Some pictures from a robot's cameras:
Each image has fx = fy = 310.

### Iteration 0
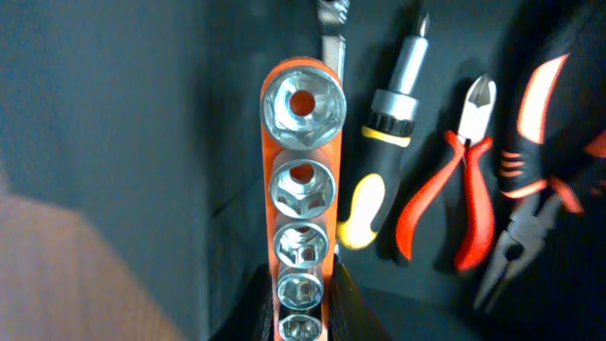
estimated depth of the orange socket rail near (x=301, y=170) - 3.1 in.
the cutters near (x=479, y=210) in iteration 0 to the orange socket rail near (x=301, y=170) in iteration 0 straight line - 5.0 in.

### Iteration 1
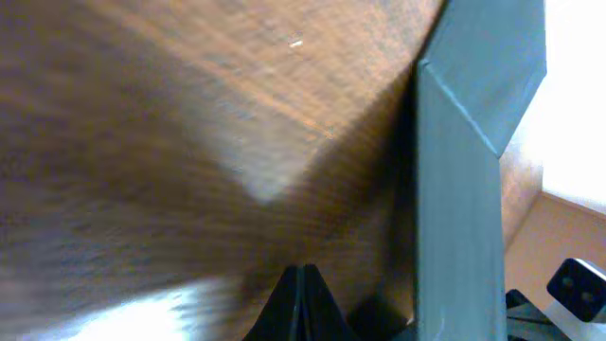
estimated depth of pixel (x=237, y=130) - 2.8 in.
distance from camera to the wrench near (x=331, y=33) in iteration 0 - 6.2 in.

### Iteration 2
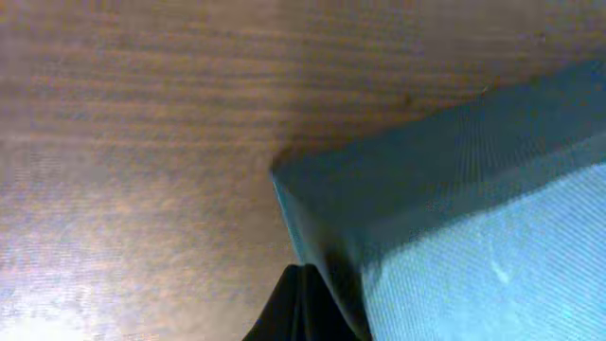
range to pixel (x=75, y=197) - 4.4 in.
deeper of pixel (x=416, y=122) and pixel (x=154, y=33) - Pixel (x=416, y=122).
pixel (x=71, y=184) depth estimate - 4.4 in.

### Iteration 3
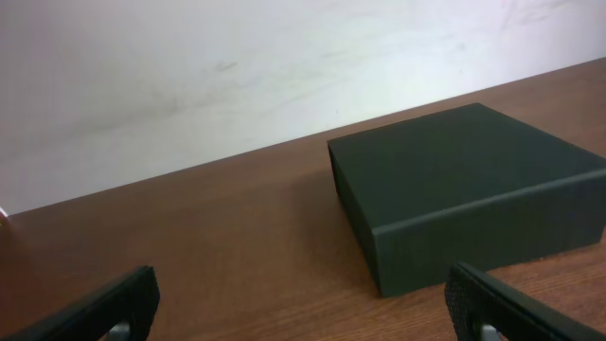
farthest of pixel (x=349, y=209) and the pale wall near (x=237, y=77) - The pale wall near (x=237, y=77).
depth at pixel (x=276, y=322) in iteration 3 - 11.1 in.
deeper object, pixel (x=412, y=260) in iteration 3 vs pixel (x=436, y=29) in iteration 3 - Pixel (x=436, y=29) in iteration 3.
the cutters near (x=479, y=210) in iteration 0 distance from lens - 6.3 in.
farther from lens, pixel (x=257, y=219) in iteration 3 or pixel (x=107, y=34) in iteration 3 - Pixel (x=107, y=34) in iteration 3.
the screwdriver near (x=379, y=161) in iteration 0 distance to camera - 6.1 in.
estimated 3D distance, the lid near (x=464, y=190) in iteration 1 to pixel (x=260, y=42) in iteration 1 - 5.3 in.
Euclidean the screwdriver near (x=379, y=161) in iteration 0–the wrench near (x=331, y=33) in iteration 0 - 2.8 in.
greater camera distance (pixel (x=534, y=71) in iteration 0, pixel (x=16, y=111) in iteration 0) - Pixel (x=16, y=111) in iteration 0.
